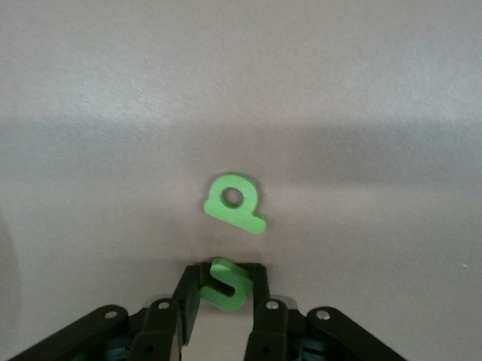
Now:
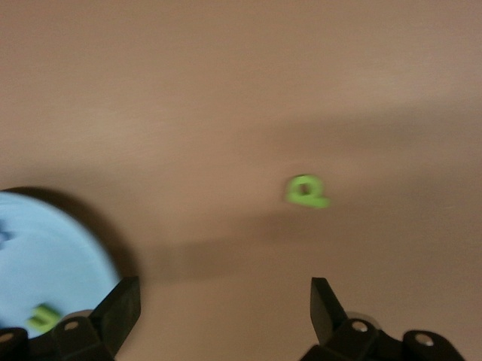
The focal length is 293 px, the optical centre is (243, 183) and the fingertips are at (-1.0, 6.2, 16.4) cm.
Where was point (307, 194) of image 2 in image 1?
[236, 206]
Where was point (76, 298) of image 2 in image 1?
out of view
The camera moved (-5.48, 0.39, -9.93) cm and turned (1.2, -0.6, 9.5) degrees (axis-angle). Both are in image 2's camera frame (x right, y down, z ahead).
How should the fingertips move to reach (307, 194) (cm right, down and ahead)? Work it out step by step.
Match in image 1: (236, 206)
Lens distortion: small
Corrected for the turn = (236, 206) rotated by (-1.2, 0.6, -9.5) degrees = (243, 213)
Parallax in x = 243 - 307 = -64 px
Pixels from centre = 243 - 243 = 0 px
Depth = (focal length · move right - pixels from centre · move ahead) / parallax = (293 · (-5.48) - 0 · (-9.93)) / (-64) = (-1605.64 - 0) / (-64) = -1605.64 / (-64) = 25.1 cm
Right of the camera = (x - centre x) · depth / focal length = (307 - 243) · 25.1 / 293 = 5.5 cm
Down from the camera = (y - centre y) · depth / focal length = (194 - 183) · 25.1 / 293 = 0.9 cm
From the fingertips = (right, down, depth) - fingertips = (5.5, 0.9, 25.1) - (-1.0, 6.2, 16.4) = (6.5, -5.3, 8.7) cm
Between the fingers? no
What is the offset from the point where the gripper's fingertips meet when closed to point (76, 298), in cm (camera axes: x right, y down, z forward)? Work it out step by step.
Match in image 1: out of view, so can't triangulate
Depth ≈ 26.9 cm
Right of the camera ≈ -15.5 cm
Down from the camera ≈ 10.7 cm
From the fingertips = (right, down, depth) - fingertips = (-15.5, 10.7, 26.9) - (-1.0, 6.2, 16.4) = (-14.5, 4.5, 10.5) cm
Between the fingers? no
